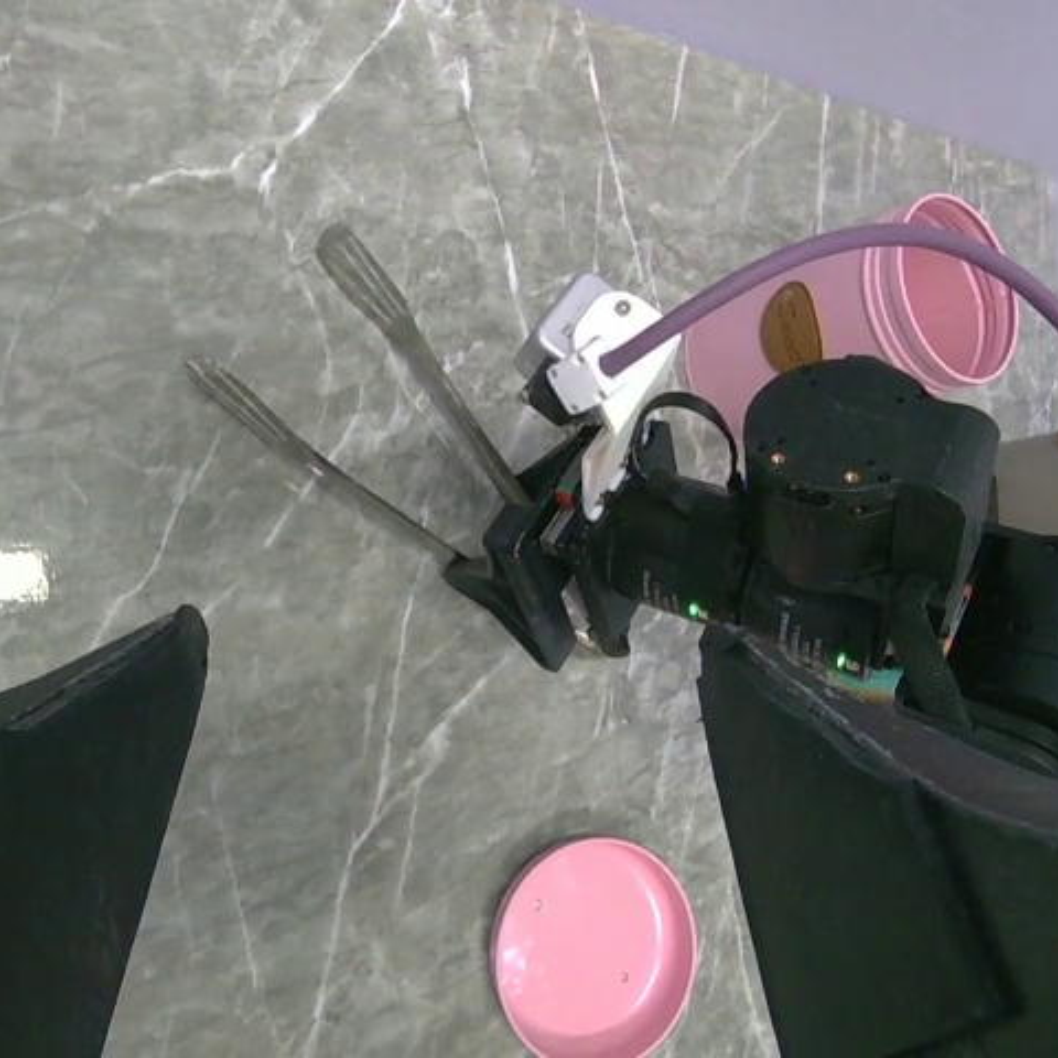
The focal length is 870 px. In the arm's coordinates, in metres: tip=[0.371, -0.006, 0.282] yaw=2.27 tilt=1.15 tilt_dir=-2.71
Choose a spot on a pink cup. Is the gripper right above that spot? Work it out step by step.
Pink cup: pixel (783, 325)
Where the gripper would land: (168, 674)
Error right in the image ≈ 0.301 m
Error up in the image ≈ 0.201 m
Image right, in the arm's axes = (cos(yaw), sin(yaw)) = (cos(2.27), sin(2.27)) = (-0.644, 0.765)
Image up, in the arm's axes = (-sin(yaw), cos(yaw)) = (-0.765, -0.644)
Move = error right × image right + error up × image up = 0.301 × (-0.644, 0.765) + 0.201 × (-0.765, -0.644) = (-0.348, 0.101) m
Goal = tip + move = (0.371, -0.006) + (-0.348, 0.101) = (0.023, 0.095) m
Length of the move = √((-0.348)² + 0.101²) = 0.362 m
Lined up (within 0.02 m)? 0.362 ≥ 0.02, so no
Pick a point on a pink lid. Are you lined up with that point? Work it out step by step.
Pink lid: pixel (598, 935)
Where the gripper would land: (168, 674)
Error right in the image ≈ 0.229 m
Error up in the image ≈ -0.132 m
Image right, in the arm's axes = (cos(yaw), sin(yaw)) = (cos(2.27), sin(2.27)) = (-0.644, 0.765)
Image up, in the arm's axes = (-sin(yaw), cos(yaw)) = (-0.765, -0.644)
Move = error right × image right + error up × image up = 0.229 × (-0.644, 0.765) + (-0.132) × (-0.765, -0.644) = (-0.046, 0.260) m
Goal = tip + move = (0.371, -0.006) + (-0.046, 0.260) = (0.325, 0.254) m
Length of the move = √((-0.046)² + 0.260²) = 0.264 m
Lined up (within 0.02 m)? 0.264 ≥ 0.02, so no
